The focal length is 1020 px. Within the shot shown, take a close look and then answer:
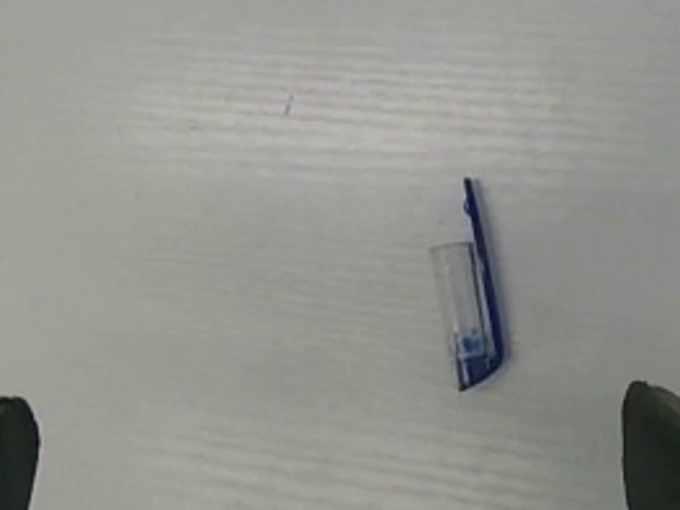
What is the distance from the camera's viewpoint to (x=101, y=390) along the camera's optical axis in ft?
0.95

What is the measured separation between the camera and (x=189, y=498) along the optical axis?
0.28 meters

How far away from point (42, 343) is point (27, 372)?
0.034 ft

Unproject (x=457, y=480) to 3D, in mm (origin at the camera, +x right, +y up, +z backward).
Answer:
(29, -56, -250)

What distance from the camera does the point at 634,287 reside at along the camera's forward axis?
23.2 cm

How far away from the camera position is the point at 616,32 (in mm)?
232

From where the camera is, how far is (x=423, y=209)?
0.823ft

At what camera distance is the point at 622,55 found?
0.760 feet

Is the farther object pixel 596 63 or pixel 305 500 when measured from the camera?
pixel 305 500

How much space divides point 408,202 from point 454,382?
0.05 m

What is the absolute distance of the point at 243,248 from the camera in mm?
270

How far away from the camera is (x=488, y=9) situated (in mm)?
243

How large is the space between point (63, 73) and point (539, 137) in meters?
0.14

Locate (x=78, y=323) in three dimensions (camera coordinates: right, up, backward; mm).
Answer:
(-74, -20, -292)

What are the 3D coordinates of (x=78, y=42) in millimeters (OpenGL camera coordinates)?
(-73, 59, -288)

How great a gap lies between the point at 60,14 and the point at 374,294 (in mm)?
122

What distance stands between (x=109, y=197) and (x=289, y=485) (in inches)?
3.70

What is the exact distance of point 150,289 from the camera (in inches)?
11.09
